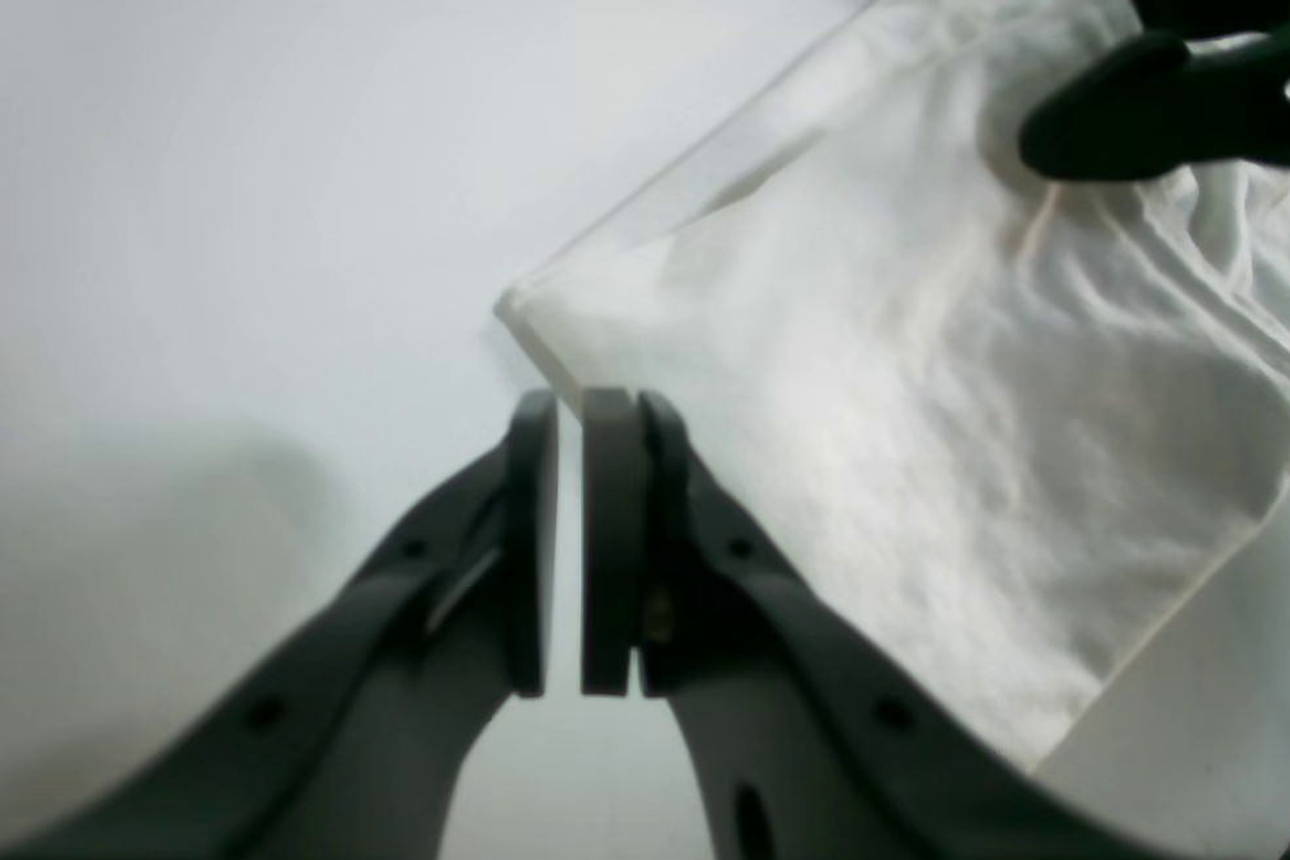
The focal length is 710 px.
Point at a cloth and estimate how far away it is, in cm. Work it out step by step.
Position in the image: (991, 371)
Endpoints: (742, 113), (1255, 532)
Span in pixels = √((1255 - 742)² + (532 - 113)²) = 662 px
Real span ≈ 23.0 cm
Distance = focal length · real span / span in pixels = 710 · 23.0 / 662 = 24.7 cm
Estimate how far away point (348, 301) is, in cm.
21.3
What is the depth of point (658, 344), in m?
0.203
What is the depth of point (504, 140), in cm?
22.9
